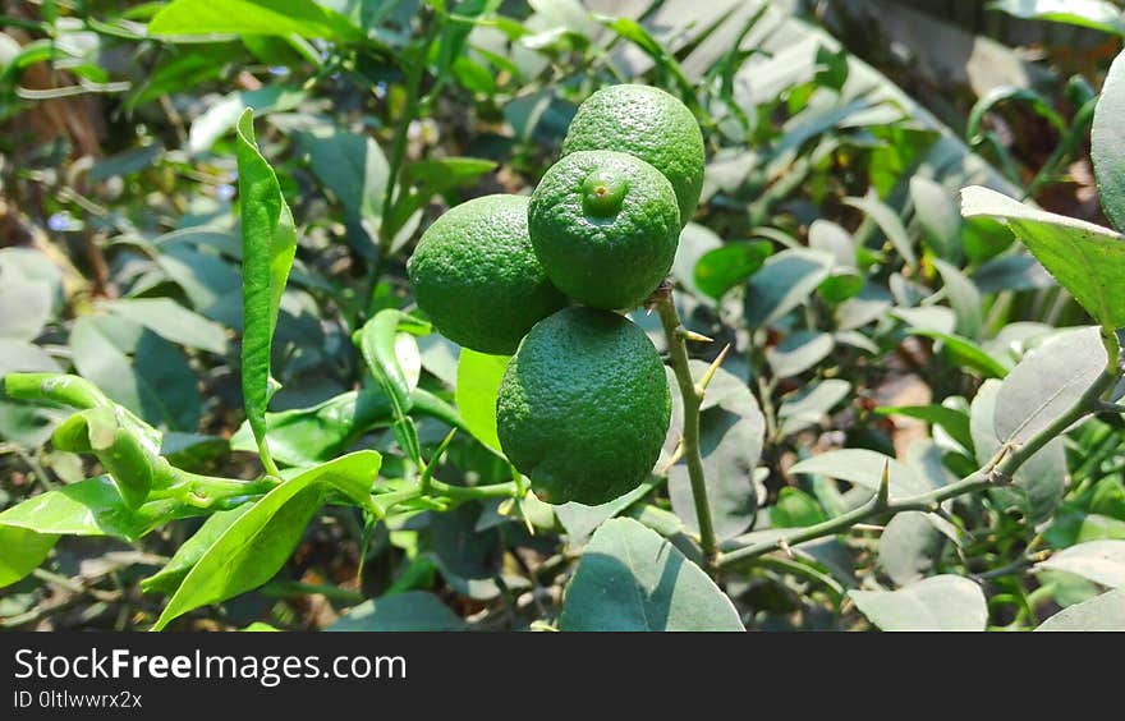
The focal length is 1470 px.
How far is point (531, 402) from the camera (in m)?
0.34
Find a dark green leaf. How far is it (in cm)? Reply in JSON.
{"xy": [642, 587], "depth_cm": 37.8}
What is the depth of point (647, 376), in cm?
34.6
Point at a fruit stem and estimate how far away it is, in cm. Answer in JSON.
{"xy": [690, 419], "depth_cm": 37.7}
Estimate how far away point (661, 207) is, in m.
0.34
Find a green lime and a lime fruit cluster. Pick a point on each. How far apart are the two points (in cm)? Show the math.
Green lime: pixel (583, 407), depth ~ 33.9 cm
Lime fruit cluster: pixel (588, 261), depth ~ 33.4 cm
Gap in the image plane ~ 3.3 cm
Depth gap = 33.9 - 33.4 = 0.5 cm
Straight-line distance = sqrt(gap in the image plane**2 + depth gap**2) = sqrt(3.3**2 + 0.5**2) = 3.3 cm
